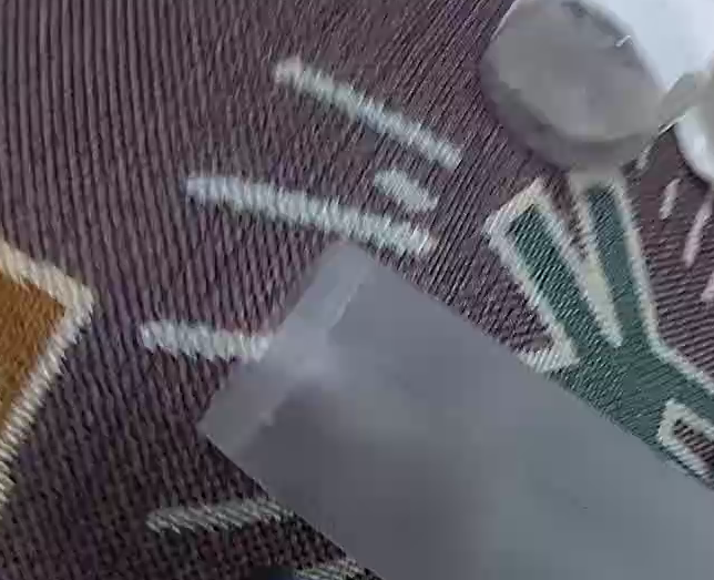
<question>Distance of the surface at [123, 550] from the lens?
1: 25.5 centimeters
2: 15.2 centimeters
3: 42.8 centimeters
4: 71.8 centimeters</question>
<answer>2</answer>
<question>The surface at [597, 120] is further than the surface at [395, 466] by how much?
1: 9.7 centimeters
2: 2.1 centimeters
3: 3.5 centimeters
4: 5.8 centimeters</question>
<answer>4</answer>
<question>Which has the larger distance to the camera, the surface at [579, 302] or the surface at [277, 119]?
1: the surface at [277, 119]
2: the surface at [579, 302]</question>
<answer>2</answer>
<question>From this vantage point, how far off is the surface at [83, 181]?
1: 28.7 centimeters
2: 16.1 centimeters</question>
<answer>2</answer>
<question>In this picture, how far from the camera is the surface at [293, 195]?
1: 18.5 centimeters
2: 34.4 centimeters
3: 5.4 centimeters
4: 10.0 centimeters</question>
<answer>1</answer>
<question>how far the surface at [293, 195] from the surface at [83, 181]
1: 5.7 centimeters
2: 1.3 centimeters
3: 12.2 centimeters
4: 2.7 centimeters</question>
<answer>1</answer>
<question>The surface at [123, 550] to the surface at [579, 302], how far?
1: 10.6 centimeters
2: 16.5 centimeters</question>
<answer>2</answer>
